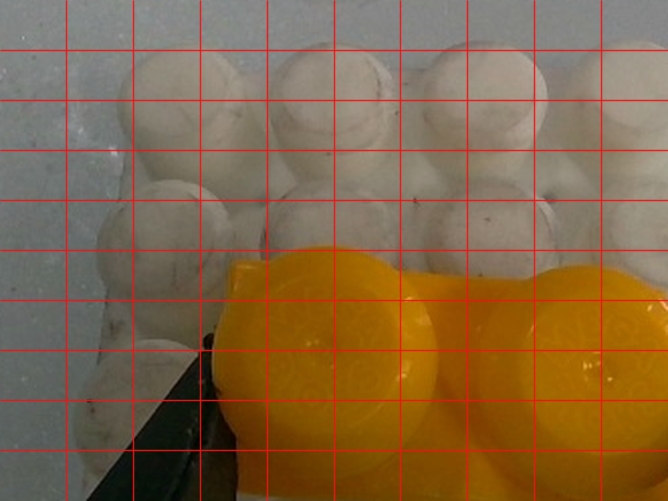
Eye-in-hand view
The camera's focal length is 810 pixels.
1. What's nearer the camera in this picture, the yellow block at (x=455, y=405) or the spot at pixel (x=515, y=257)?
the yellow block at (x=455, y=405)
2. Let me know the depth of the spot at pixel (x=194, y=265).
5.9 inches
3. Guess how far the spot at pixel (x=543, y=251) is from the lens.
5.8 inches
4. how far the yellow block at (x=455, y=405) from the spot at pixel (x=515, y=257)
2.0 inches
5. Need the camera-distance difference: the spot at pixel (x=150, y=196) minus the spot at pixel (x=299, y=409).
2.6 inches
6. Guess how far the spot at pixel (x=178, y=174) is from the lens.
6.5 inches
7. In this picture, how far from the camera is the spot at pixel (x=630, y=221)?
6.1 inches
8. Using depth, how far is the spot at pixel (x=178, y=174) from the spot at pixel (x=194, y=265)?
1.0 inches
